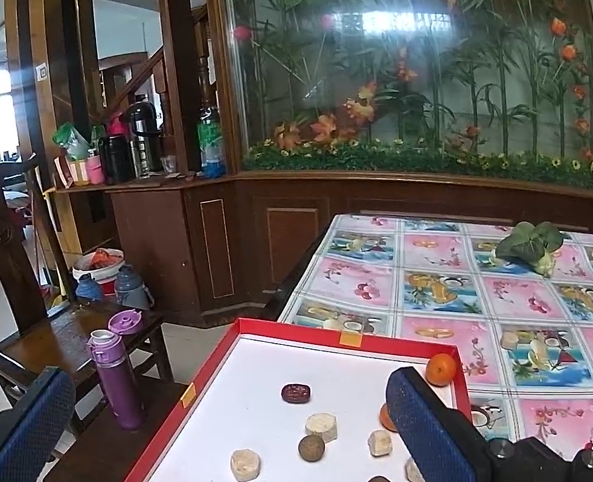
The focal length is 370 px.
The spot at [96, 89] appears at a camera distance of 1.87m.
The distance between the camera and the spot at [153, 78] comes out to 1.78m.
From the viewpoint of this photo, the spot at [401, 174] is 1.45m away.
